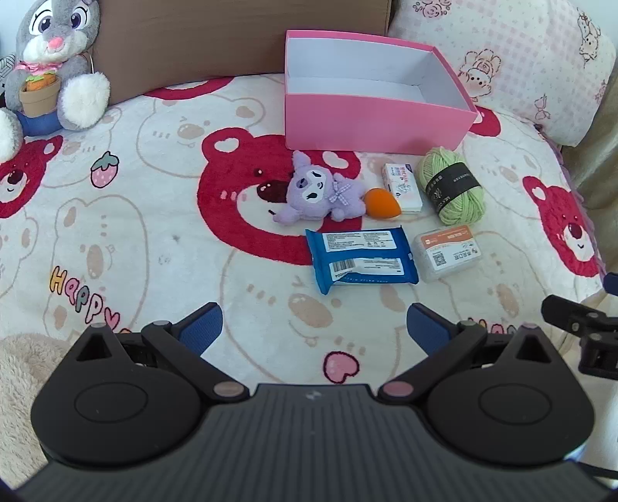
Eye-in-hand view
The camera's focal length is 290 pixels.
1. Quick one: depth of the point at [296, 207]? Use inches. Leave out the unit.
14
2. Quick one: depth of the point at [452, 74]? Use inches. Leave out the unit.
16
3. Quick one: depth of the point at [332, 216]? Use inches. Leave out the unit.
14
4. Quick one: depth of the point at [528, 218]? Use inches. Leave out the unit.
16
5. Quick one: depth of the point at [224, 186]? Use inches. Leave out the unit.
15
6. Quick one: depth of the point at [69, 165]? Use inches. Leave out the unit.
15
